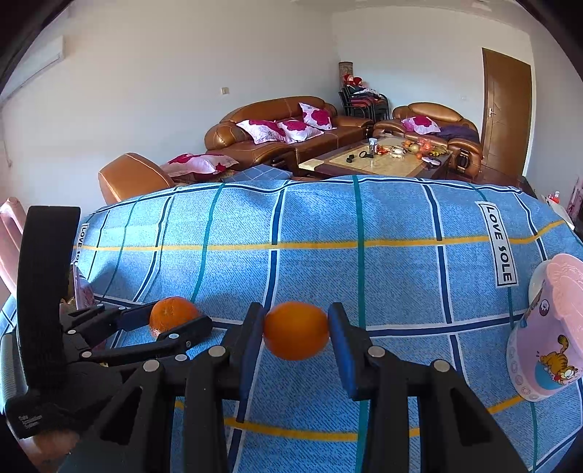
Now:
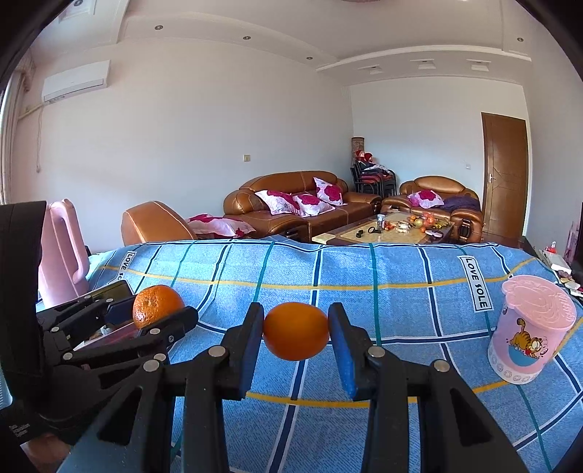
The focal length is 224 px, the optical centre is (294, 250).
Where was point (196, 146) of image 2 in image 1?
[168, 88]
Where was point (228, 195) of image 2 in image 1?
[208, 131]
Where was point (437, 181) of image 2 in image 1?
[433, 108]
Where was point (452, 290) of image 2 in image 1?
[470, 252]
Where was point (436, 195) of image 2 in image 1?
[432, 122]
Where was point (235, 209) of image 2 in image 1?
[217, 144]
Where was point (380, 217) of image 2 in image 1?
[372, 141]
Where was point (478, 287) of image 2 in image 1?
[502, 251]
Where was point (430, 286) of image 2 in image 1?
[440, 245]
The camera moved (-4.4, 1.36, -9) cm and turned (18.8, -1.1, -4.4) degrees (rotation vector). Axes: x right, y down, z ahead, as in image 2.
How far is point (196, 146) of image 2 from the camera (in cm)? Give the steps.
Match in image 1: (168, 88)
Lens distortion: too large to triangulate
Depth by eye ≈ 210.5 cm
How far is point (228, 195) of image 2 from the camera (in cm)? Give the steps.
Match in image 1: (208, 131)
Lens distortion: too large to triangulate
Depth by eye ≈ 249.7 cm
